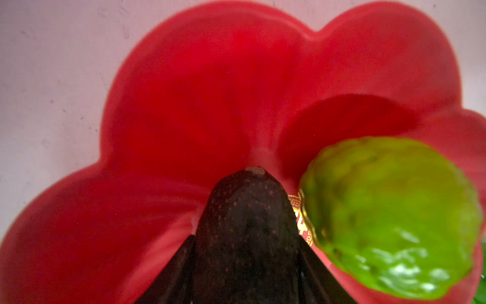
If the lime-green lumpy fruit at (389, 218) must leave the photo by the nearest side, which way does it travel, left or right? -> right
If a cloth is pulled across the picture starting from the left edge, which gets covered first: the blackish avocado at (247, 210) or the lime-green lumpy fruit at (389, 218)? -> the blackish avocado
